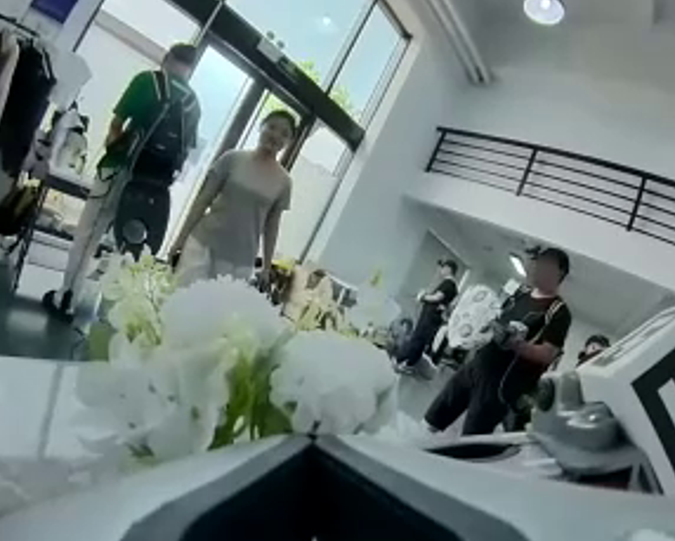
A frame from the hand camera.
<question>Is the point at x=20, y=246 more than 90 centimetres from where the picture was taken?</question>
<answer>yep</answer>
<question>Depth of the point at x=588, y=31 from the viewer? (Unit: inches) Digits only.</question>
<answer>157.0</answer>
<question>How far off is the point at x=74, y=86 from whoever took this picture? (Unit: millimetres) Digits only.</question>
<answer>1970</answer>
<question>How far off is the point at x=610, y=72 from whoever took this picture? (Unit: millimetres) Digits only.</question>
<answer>3832</answer>
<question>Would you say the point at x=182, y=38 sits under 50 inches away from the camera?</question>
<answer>nope</answer>
